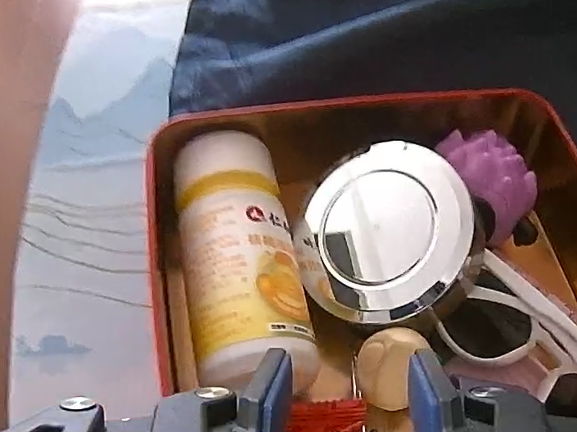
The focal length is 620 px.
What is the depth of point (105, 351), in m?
0.245
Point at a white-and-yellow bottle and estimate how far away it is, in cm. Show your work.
Pixel: (241, 262)
Endpoints: (182, 275), (295, 256)
Size in the image = √((295 − 182)² + (275 − 256)²) = 115 px
True size ≈ 4.3 cm
Depth = focal length × true size / size in the image = 620 × 4.3 / 115 = 23.2 cm
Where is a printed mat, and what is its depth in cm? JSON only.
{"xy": [86, 195], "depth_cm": 29.2}
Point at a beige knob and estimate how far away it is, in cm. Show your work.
Pixel: (389, 364)
Endpoints: (372, 406), (404, 328)
Size in the image = √((404 − 372)² + (406 − 328)²) = 84 px
True size ≈ 3.1 cm
Depth = focal length × true size / size in the image = 620 × 3.1 / 84 = 22.9 cm
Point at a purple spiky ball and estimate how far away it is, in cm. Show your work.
Pixel: (492, 180)
Endpoints: (470, 133), (518, 223)
Size in the image = √((518 − 470)² + (223 − 133)²) = 102 px
True size ≈ 4.6 cm
Depth = focal length × true size / size in the image = 620 × 4.6 / 102 = 28.0 cm
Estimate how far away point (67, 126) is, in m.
0.319
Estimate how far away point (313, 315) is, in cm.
25.8
